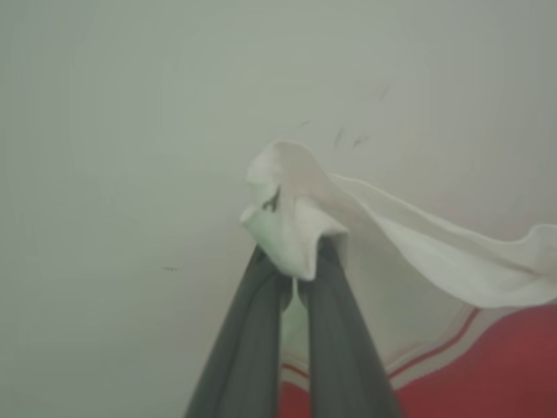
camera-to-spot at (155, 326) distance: 11.1 in
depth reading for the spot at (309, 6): 7.1 in
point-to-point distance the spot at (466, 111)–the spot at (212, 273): 8.3 in
